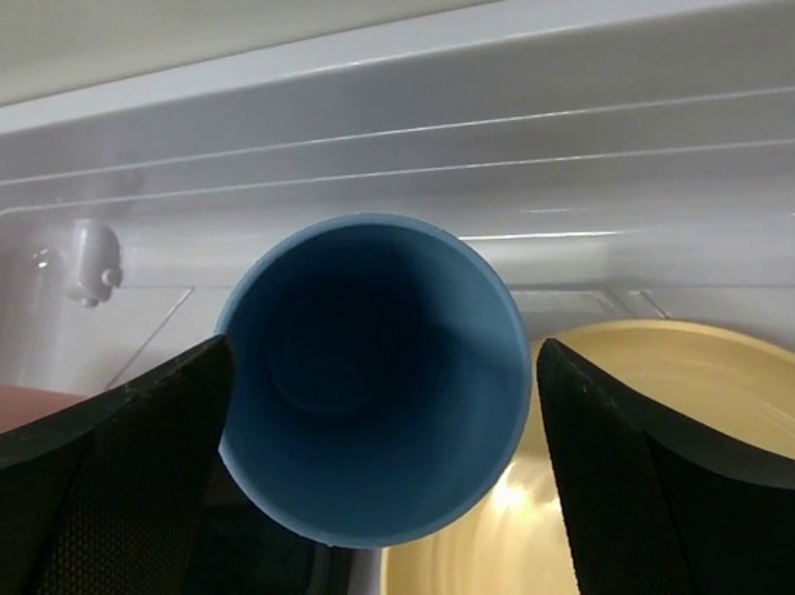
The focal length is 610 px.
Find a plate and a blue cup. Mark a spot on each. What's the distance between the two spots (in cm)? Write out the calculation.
Plate: at (488, 581), depth ≈ 24.0 cm
Blue cup: at (379, 335), depth ≈ 20.7 cm
Offset in the image plane ≈ 11.1 cm
Depth offset = 24.0 − 20.7 = 3.3 cm
Distance = √(offset in the image plane² + depth offset²) = √(11.1² + 3.3²) = 11.6 cm
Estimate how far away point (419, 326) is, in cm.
19.4
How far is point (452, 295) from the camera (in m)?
0.167
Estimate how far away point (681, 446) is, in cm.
8.2
